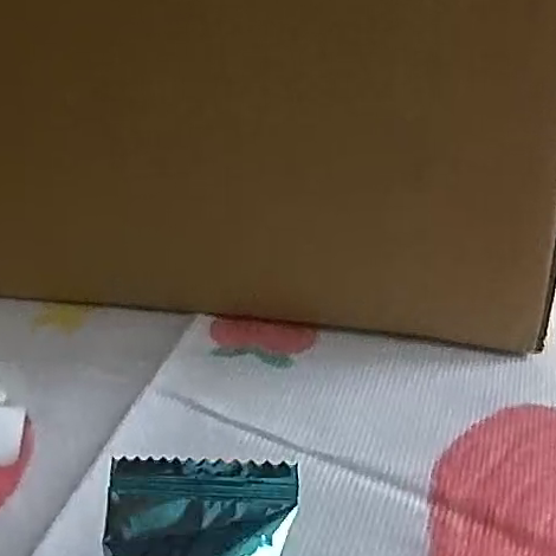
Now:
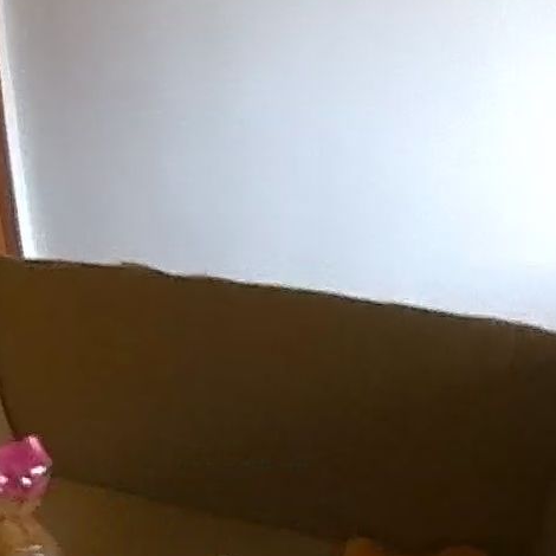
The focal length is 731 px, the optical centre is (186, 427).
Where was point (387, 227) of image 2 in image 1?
hidden
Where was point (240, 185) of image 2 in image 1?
hidden
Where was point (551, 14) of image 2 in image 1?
out of view
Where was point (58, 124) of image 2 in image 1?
out of view
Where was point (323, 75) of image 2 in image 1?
out of view
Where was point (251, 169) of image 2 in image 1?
hidden
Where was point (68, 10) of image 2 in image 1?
out of view
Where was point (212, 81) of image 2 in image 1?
out of view
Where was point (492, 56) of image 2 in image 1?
out of view
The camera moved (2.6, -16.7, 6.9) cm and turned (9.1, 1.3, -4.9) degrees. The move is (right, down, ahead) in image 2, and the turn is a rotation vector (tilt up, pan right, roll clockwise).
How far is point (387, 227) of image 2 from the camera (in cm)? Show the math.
Same point in image 1: hidden, so can't triangulate
Depth ≈ 174.7 cm
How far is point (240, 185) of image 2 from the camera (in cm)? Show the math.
Same point in image 1: hidden, so can't triangulate
Depth ≈ 184.6 cm
